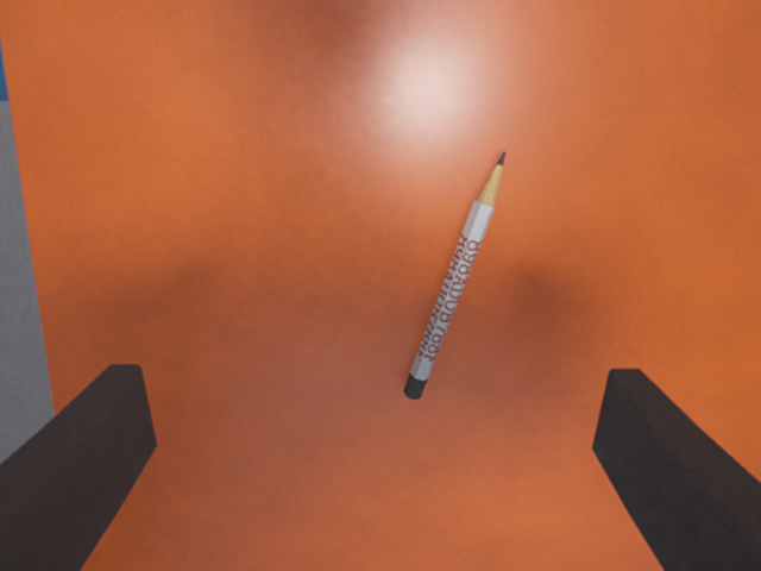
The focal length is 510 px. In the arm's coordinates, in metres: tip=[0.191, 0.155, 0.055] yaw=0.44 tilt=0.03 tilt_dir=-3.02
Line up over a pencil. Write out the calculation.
Pencil: pixel (454, 283)
Where the gripper would land: (383, 254)
Error right in the image ≈ 0.030 m
Error up in the image ≈ -0.009 m
Image right, in the arm's axes = (cos(yaw), sin(yaw)) = (cos(0.44), sin(0.44)) = (0.905, 0.426)
Image up, in the arm's axes = (-sin(yaw), cos(yaw)) = (-0.426, 0.905)
Move = error right × image right + error up × image up = 0.030 × (0.905, 0.426) + (-0.009) × (-0.426, 0.905) = (0.031, 0.005) m
Goal = tip + move = (0.191, 0.155) + (0.031, 0.005) = (0.222, 0.160) m
Distance to move = √(0.031² + 0.005²) = 0.031 m
Lined up before the move (within 0.02 m)? 0.031 ≥ 0.02, so no
